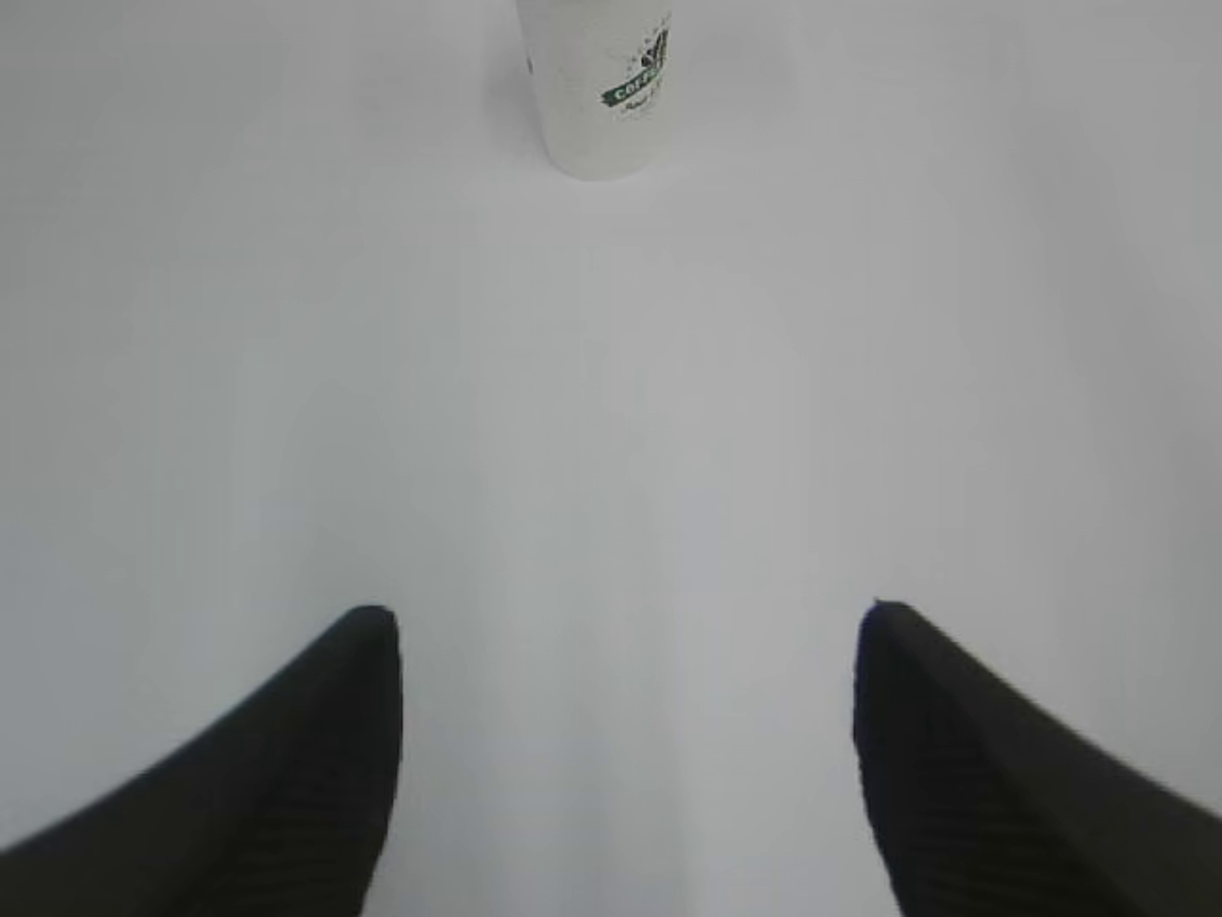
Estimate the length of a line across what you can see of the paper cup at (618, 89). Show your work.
Physical span ≈ 6.4 cm
Edges: (533, 89), (665, 89)
Span in pixels = 665 - 533 = 132 px
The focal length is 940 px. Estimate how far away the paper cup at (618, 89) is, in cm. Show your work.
Distance from the camera = focal length × physical span / span in pixels = 940 × 6.4 / 132 = 45.6 cm
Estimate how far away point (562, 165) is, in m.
0.48
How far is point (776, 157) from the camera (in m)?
0.49
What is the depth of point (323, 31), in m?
0.56
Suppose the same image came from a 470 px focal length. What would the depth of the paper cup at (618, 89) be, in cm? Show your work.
Distance from the camera = focal length × physical span / span in pixels = 470 × 6.4 / 132 = 22.8 cm
